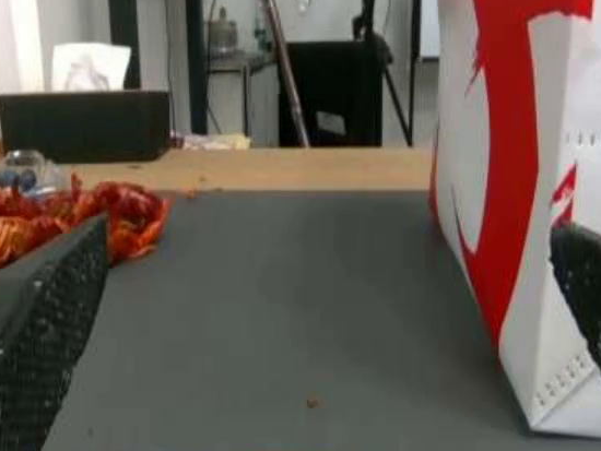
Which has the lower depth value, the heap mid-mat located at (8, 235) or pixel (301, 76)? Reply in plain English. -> For the heap mid-mat located at (8, 235) versus pixel (301, 76), closer to the camera is the heap mid-mat located at (8, 235).
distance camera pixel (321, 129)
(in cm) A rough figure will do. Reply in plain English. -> In this image, the depth of pixel (321, 129) is roughly 276 centimetres.
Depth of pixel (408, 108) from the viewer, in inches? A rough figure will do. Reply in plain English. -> From the lens, pixel (408, 108) is about 104 inches away.
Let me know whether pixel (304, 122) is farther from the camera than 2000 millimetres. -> Yes.
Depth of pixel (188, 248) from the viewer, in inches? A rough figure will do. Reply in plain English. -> In this image, the depth of pixel (188, 248) is roughly 17 inches.
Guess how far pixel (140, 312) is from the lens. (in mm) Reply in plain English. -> The estimated depth of pixel (140, 312) from the camera is 336 millimetres.
